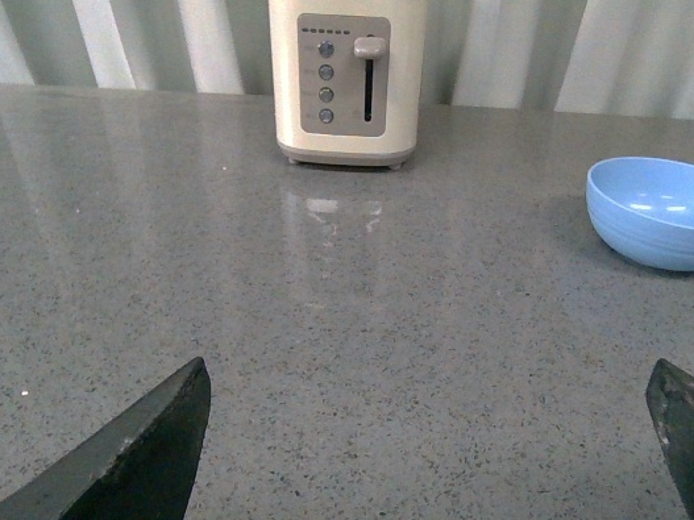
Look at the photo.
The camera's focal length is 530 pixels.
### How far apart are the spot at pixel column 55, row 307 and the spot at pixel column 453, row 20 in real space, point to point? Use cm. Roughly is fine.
approx. 63 centimeters

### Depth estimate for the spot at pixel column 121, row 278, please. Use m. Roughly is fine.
approx. 0.39 meters

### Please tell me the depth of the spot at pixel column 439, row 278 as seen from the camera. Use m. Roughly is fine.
approx. 0.39 meters

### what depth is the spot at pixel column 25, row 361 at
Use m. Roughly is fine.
approx. 0.31 meters

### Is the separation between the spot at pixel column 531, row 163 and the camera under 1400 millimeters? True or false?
true

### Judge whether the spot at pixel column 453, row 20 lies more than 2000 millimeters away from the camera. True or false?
false

